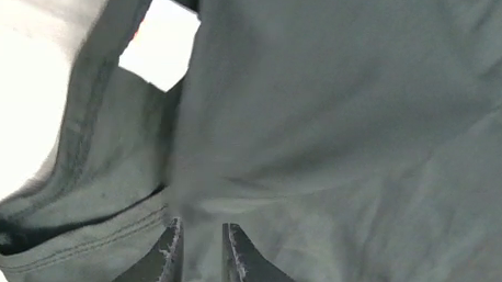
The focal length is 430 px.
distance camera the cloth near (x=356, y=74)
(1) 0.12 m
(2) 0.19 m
(2)
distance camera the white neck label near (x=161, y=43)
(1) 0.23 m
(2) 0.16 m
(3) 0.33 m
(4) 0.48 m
(2)
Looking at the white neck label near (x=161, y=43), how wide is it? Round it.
0.02 m
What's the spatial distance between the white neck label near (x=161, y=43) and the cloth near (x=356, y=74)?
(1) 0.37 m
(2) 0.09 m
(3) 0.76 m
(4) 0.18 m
(2)
